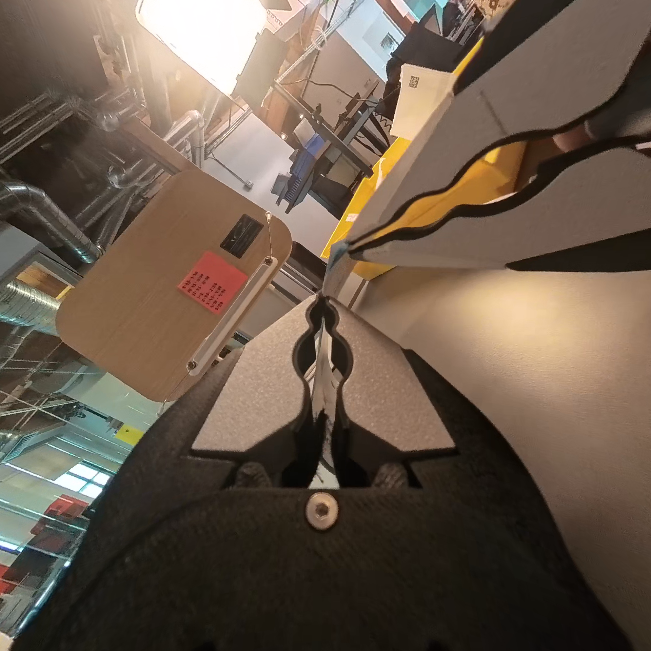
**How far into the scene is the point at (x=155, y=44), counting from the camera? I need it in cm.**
about 221.9cm

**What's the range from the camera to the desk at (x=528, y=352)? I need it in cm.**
about 16.7cm

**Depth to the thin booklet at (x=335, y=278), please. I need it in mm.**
about 138mm

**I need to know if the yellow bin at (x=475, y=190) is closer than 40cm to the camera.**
yes

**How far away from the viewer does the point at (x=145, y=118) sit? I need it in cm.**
about 304.6cm

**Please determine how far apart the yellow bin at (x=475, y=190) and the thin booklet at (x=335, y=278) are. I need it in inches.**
about 9.0in

